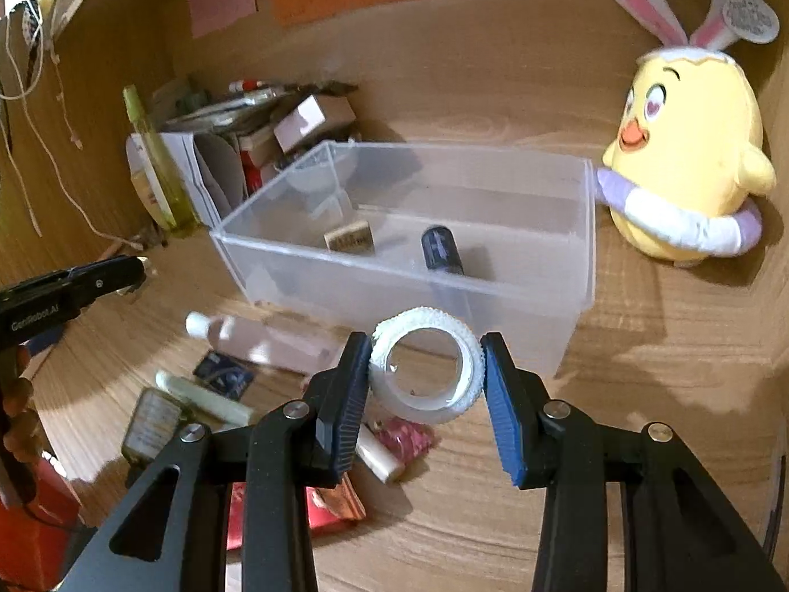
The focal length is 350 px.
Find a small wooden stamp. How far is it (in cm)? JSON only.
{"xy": [349, 238], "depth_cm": 29.9}
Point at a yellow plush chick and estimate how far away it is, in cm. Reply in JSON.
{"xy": [688, 152], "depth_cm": 17.7}
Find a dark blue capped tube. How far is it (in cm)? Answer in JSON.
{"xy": [442, 252], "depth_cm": 25.5}
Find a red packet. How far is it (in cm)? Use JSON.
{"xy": [326, 506], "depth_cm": 13.5}
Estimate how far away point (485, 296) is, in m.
0.166
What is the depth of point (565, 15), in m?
0.264
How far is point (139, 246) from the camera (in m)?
0.383
